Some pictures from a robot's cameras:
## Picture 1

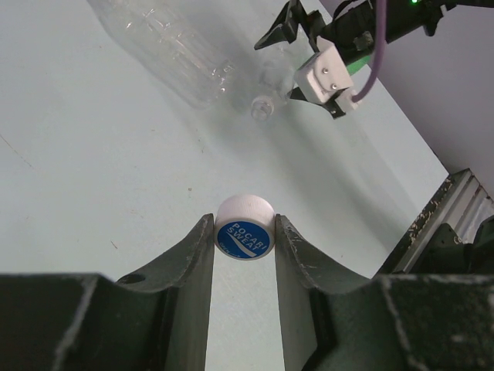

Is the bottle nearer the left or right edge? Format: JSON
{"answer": "left"}
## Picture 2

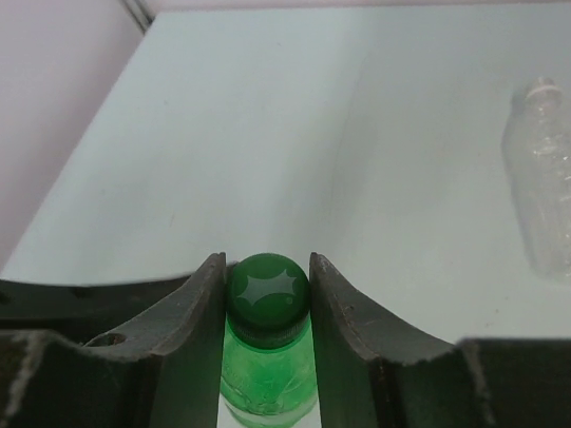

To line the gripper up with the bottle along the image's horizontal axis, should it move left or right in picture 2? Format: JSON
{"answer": "right"}
